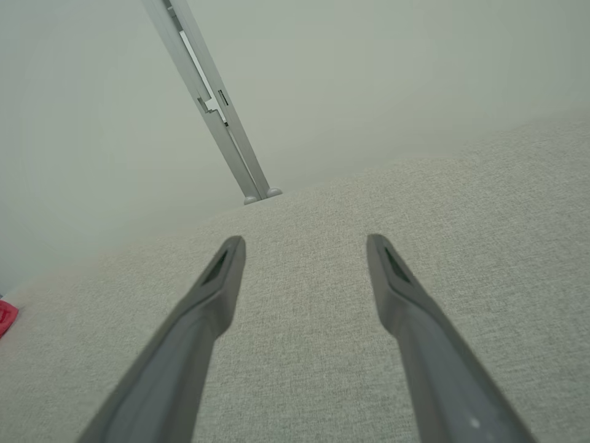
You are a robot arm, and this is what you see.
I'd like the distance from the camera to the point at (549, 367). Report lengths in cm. 16.2 cm
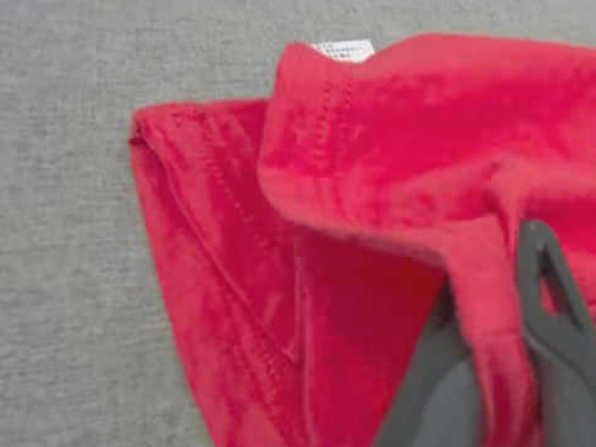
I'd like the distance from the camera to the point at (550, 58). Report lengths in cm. 17.1 cm
